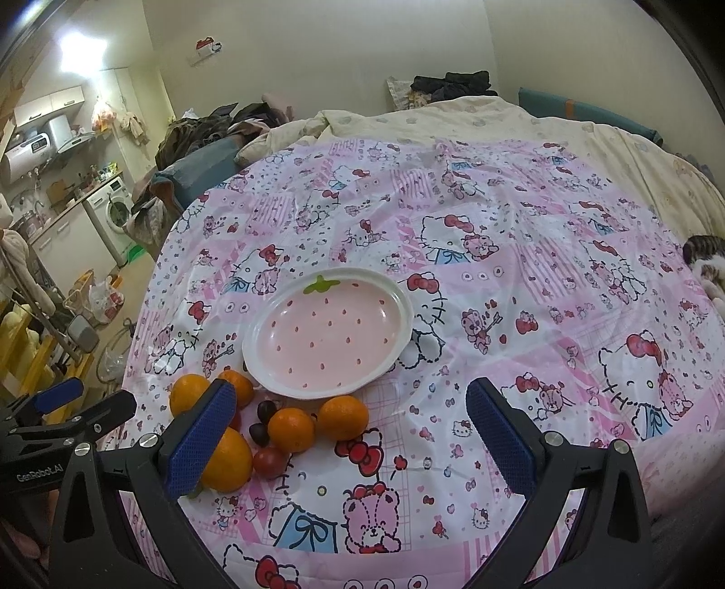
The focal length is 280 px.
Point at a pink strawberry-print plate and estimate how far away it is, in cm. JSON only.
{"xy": [258, 335], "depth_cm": 33.4}
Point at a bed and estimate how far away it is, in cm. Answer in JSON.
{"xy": [499, 132], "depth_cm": 80.4}
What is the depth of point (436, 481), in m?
0.173
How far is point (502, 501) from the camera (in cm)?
15.1
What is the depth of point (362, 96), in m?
1.296
